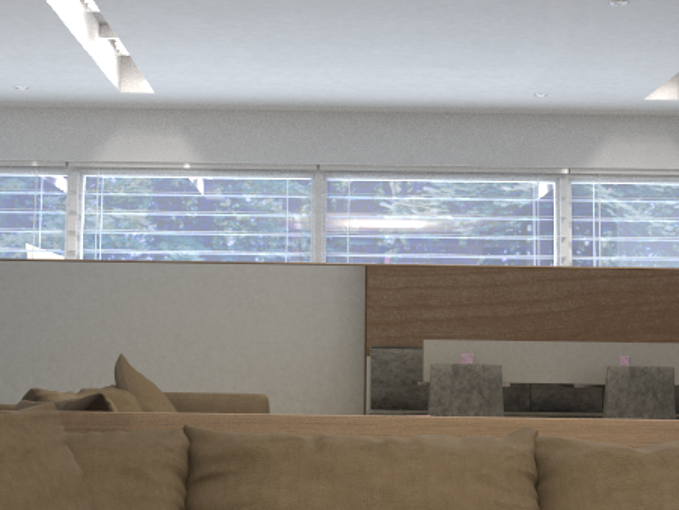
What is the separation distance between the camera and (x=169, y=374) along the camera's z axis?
9.36 feet

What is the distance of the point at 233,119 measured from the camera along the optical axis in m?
9.41

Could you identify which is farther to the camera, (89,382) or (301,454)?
(89,382)

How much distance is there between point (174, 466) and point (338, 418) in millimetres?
416

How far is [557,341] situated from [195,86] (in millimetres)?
6032

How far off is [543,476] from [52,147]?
730 centimetres

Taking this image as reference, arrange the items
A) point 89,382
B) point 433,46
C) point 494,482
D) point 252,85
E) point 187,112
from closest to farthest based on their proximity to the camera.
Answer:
1. point 494,482
2. point 89,382
3. point 433,46
4. point 252,85
5. point 187,112

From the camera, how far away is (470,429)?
2.85m

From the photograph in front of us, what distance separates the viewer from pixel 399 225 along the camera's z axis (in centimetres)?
954

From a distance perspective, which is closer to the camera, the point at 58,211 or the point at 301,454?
the point at 301,454

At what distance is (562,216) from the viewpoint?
9.47m

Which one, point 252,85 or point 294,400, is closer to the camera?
point 294,400

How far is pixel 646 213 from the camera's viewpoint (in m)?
9.56

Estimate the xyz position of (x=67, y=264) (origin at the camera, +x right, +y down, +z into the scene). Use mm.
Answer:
(-585, 20, 2867)

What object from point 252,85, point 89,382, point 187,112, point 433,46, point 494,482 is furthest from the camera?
point 187,112

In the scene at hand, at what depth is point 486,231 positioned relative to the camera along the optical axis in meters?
9.54

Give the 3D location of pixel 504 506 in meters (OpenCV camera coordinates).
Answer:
(0.31, 0.47, 2.52)

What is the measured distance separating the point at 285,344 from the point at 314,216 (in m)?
6.65

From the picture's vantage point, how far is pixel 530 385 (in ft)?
9.38

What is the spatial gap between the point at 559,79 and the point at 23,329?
5.87 metres

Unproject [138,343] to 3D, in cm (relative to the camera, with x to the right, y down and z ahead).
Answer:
(-43, 19, 286)

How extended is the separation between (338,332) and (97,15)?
534 cm

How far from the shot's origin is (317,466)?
2.54m
